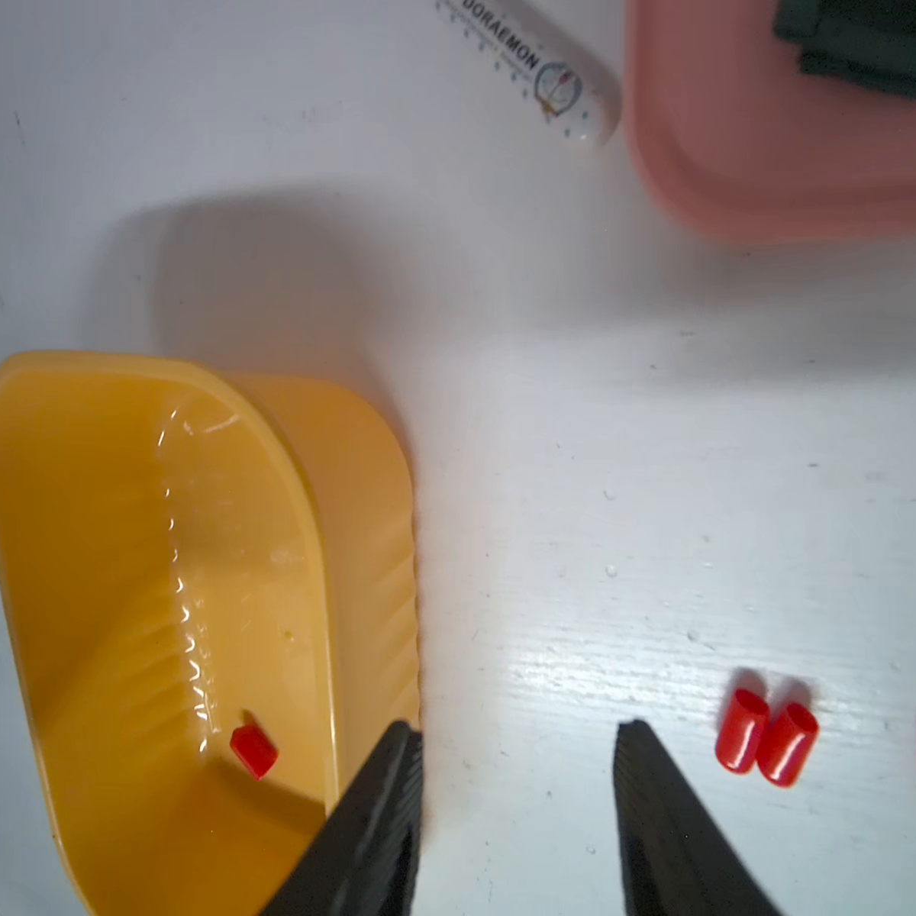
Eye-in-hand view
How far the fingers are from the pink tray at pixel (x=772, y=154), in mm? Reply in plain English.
Measured at the fingertips, my distance to the pink tray at pixel (x=772, y=154) is 150 mm.
